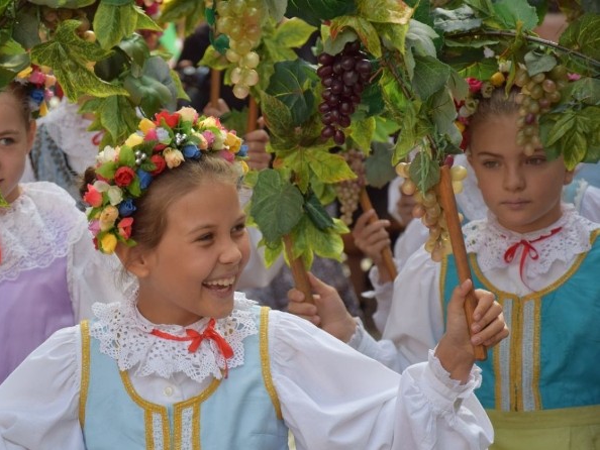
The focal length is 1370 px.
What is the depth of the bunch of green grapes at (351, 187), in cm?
417.2
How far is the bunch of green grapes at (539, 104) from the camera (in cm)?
311.9
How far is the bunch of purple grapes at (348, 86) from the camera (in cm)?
285.2
